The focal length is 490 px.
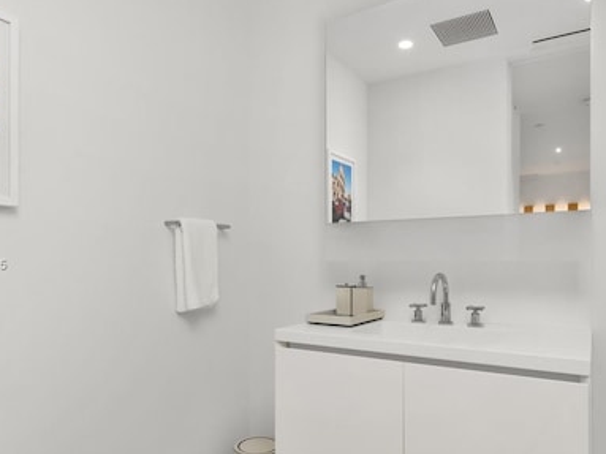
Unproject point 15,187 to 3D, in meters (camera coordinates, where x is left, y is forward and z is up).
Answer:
(0.83, 1.43, 0.11)

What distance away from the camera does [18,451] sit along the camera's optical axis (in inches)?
54.9

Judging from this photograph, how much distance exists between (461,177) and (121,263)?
1.26 meters

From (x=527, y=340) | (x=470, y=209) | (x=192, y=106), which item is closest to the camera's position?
(x=527, y=340)

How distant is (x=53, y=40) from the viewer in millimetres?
1588

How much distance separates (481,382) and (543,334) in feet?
1.38

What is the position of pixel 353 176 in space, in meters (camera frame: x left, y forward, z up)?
(-0.21, 2.03, 0.20)

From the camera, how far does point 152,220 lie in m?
1.87

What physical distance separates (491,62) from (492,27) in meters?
0.12

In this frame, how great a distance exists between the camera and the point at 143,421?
177cm

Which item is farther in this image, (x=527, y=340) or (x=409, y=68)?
(x=409, y=68)

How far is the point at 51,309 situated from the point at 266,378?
104 cm

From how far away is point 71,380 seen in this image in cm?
156

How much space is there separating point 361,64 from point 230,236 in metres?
0.93

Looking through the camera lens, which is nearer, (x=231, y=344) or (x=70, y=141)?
(x=70, y=141)

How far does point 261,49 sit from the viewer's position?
239 centimetres

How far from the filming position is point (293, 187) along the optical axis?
87.8 inches

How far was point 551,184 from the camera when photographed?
5.29 feet

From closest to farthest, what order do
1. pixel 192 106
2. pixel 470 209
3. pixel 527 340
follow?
1. pixel 527 340
2. pixel 470 209
3. pixel 192 106

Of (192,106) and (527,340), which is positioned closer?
(527,340)

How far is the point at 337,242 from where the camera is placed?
2091 millimetres

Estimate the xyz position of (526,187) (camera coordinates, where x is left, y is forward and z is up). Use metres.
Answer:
(-0.75, 1.65, 0.13)

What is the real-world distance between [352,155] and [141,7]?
3.17ft
